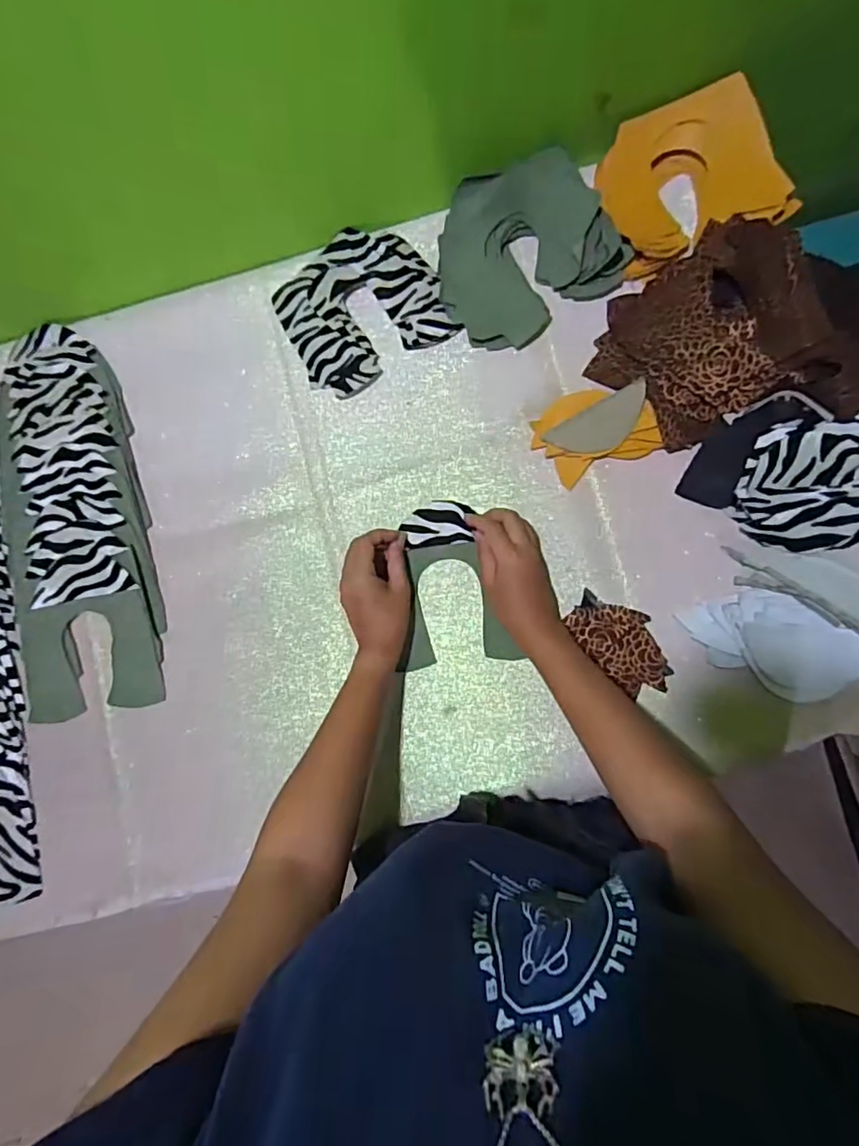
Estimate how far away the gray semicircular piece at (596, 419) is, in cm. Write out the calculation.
Edge pixels: (542, 441), (645, 382)
Actual span ≈ 11.3 cm
Span in pixels = sqrt((645 - 542)^2 + (441 - 382)^2) = 119 px
Focal length ≈ 560 px
Depth = focal length * actual span / span in pixels = 560 * 11.3 / 119 = 53.2 cm
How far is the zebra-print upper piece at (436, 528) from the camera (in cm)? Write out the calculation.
Edge pixels: (400, 524), (474, 514)
Actual span ≈ 7.3 cm
Span in pixels = sqrt((474 - 400)^2 + (524 - 514)^2) = 75 px
Depth = focal length * actual span / span in pixels = 560 * 7.3 / 75 = 54.5 cm
